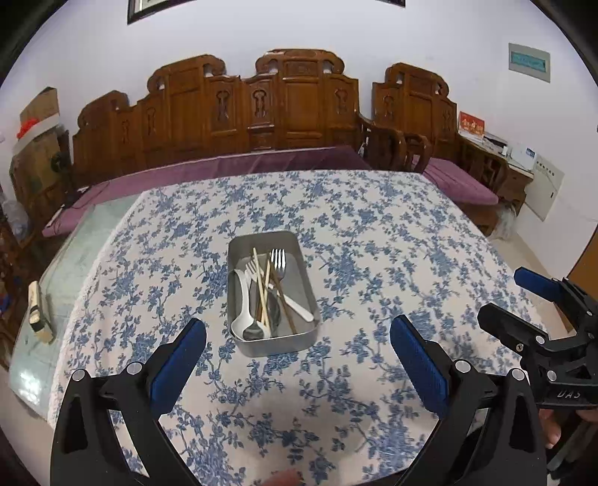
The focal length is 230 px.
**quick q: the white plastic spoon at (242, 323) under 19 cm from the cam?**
No.

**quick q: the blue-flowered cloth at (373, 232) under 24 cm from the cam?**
No.

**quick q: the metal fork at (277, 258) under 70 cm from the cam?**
Yes.

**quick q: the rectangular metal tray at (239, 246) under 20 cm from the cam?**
No.

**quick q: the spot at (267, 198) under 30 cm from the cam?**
No.

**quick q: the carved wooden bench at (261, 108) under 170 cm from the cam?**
Yes.

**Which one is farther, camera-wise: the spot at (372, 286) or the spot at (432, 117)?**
The spot at (432, 117).

